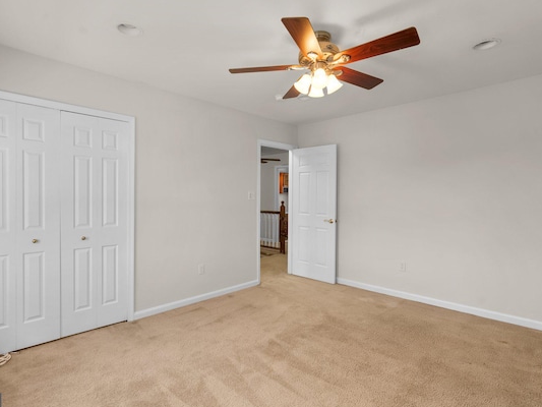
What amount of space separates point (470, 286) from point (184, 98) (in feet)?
13.1

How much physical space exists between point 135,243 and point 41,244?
0.86 metres

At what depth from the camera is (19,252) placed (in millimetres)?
2566

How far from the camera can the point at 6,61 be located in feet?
8.08

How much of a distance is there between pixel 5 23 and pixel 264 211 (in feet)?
22.3

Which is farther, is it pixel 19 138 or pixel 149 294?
pixel 149 294

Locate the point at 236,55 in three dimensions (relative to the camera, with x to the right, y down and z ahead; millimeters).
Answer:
(-300, -1269, 2655)

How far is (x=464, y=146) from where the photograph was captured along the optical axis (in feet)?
12.2

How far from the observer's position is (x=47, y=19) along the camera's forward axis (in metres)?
2.10

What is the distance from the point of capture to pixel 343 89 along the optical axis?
355 cm

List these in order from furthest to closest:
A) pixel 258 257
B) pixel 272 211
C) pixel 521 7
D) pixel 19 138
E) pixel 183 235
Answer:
pixel 272 211 > pixel 258 257 > pixel 183 235 > pixel 19 138 > pixel 521 7

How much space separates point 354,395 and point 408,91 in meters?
3.15

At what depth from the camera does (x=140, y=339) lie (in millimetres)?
2864

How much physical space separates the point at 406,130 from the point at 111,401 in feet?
13.7

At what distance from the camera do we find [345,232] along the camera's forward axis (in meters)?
4.77

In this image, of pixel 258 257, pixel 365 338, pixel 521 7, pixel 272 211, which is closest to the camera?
pixel 521 7

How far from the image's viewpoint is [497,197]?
3510 mm

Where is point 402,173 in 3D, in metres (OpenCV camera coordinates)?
(1.72, -0.40, 4.22)

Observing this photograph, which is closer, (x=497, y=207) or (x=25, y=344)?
(x=25, y=344)

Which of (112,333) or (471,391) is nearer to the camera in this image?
(471,391)

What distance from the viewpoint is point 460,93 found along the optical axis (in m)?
3.72

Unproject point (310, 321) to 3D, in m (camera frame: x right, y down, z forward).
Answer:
(0.42, 1.25, 3.39)

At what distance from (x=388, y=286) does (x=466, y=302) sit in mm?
890
